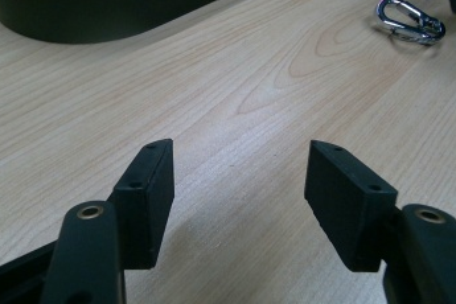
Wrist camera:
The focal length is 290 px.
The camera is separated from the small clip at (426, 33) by 19.1 centimeters.
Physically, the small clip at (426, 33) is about 4.6 centimeters in length.
